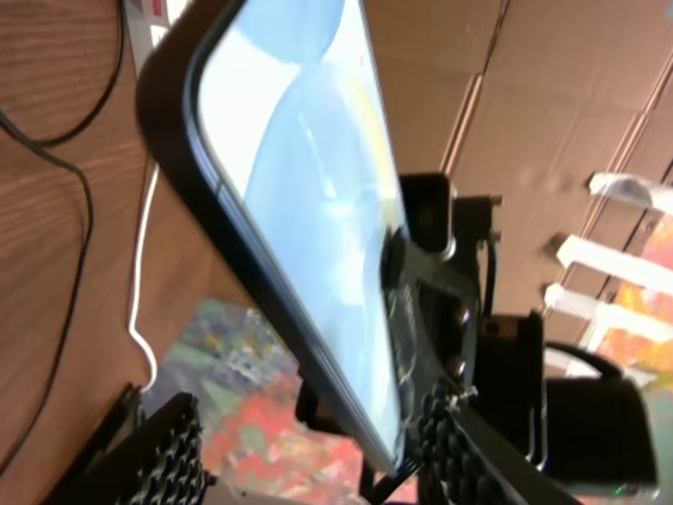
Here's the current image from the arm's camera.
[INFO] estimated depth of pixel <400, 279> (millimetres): 133
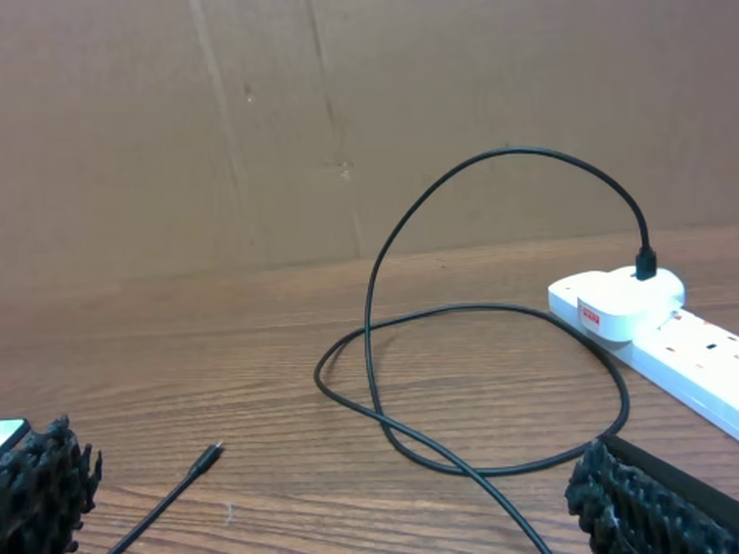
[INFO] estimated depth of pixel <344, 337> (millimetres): 485
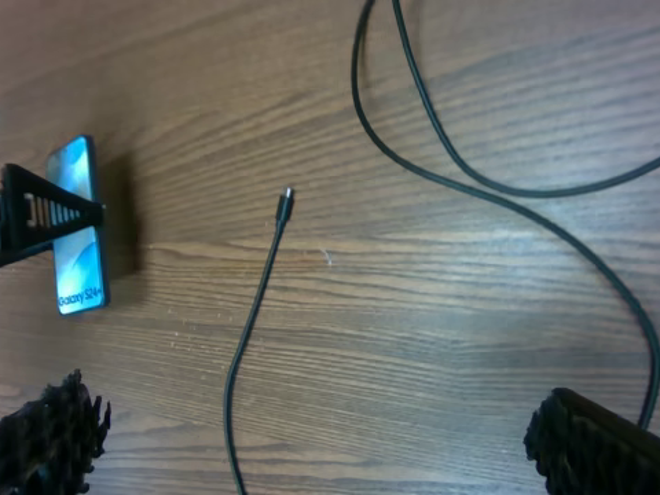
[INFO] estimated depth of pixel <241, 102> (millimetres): 391
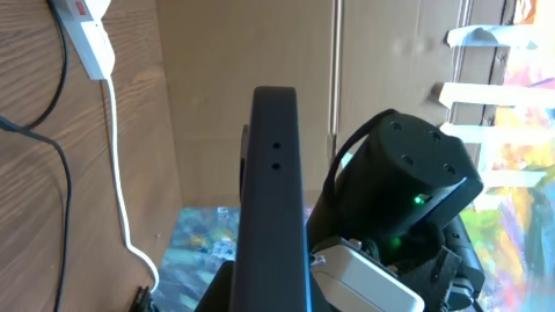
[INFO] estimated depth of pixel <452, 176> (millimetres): 219
